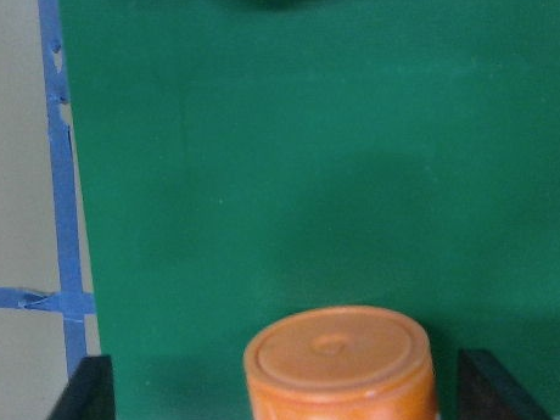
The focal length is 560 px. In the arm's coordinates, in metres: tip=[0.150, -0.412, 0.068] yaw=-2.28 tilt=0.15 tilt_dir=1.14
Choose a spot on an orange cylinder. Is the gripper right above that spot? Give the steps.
Orange cylinder: pixel (341, 358)
Spot straight below the gripper: (282, 369)
Offset right in the picture ≈ 0.016 m
Offset up in the picture ≈ 0.011 m
Picture right, in the arm's axes = (cos(yaw), sin(yaw)) = (cos(-2.28), sin(-2.28)) = (-0.651, -0.759)
Picture up, in the arm's axes = (-sin(yaw), cos(yaw)) = (0.759, -0.651)
Move = offset right × picture right + offset up × picture up = 0.016 × (-0.651, -0.759) + 0.011 × (0.759, -0.651) = (-0.002, -0.019) m
New position = tip + move = (0.150, -0.412) + (-0.002, -0.019) = (0.148, -0.431) m
Length of the move = √((-0.002)² + (-0.019)²) = 0.019 m
Lined up (within 0.02 m)? 0.019 < 0.02, so yes
